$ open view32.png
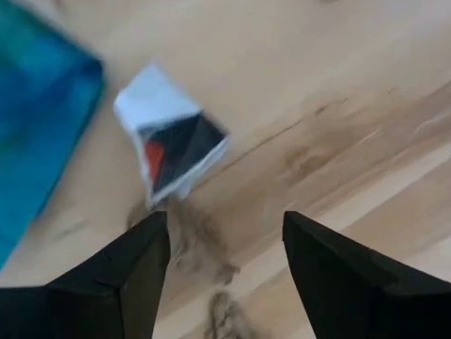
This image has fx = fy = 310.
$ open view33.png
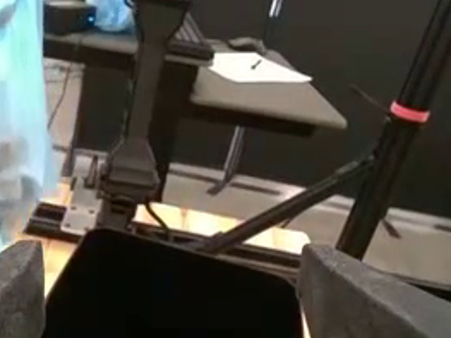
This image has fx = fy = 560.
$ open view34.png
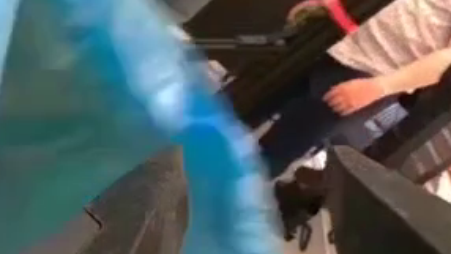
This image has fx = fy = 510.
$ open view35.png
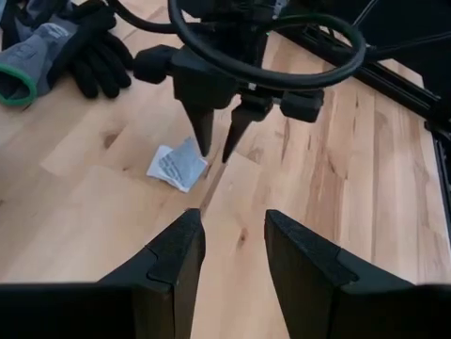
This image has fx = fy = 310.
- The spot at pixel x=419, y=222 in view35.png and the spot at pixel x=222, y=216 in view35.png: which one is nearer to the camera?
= spot at pixel x=222, y=216 in view35.png
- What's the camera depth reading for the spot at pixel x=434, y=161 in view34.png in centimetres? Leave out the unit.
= 255.2
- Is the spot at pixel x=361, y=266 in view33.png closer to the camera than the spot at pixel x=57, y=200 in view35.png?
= Yes
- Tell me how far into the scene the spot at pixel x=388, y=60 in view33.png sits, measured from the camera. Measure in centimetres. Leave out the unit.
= 264.3
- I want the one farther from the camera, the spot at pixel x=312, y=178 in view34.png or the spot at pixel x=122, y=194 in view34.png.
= spot at pixel x=312, y=178 in view34.png
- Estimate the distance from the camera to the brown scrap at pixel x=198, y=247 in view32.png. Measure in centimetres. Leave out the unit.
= 20.1
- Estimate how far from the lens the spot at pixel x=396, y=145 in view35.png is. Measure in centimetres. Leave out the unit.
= 58.2
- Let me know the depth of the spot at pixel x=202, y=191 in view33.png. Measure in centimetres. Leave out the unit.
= 269.4
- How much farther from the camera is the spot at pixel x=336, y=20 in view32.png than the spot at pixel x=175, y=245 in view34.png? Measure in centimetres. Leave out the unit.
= 9.9
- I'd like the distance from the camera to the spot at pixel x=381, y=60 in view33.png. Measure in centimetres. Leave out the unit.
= 264.1
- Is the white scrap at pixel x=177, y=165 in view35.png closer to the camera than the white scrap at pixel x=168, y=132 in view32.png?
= No
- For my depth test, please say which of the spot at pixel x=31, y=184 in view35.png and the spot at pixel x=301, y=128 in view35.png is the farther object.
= spot at pixel x=301, y=128 in view35.png
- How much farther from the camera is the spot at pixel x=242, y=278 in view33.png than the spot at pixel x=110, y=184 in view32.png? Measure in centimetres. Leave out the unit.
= 29.3
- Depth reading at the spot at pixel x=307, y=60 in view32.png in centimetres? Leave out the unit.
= 19.6
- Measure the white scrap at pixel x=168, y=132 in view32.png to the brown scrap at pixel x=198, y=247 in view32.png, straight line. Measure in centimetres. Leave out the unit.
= 7.9
